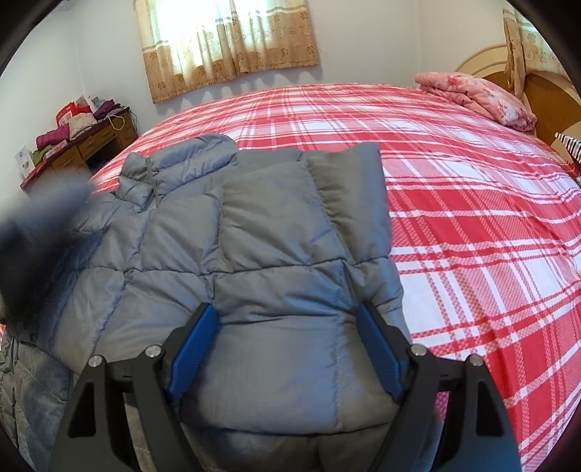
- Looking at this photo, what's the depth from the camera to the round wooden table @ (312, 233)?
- This photo doesn't show any round wooden table.
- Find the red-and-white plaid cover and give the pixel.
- (472, 203)
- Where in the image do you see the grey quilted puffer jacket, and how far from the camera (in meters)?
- (276, 232), 0.126 m
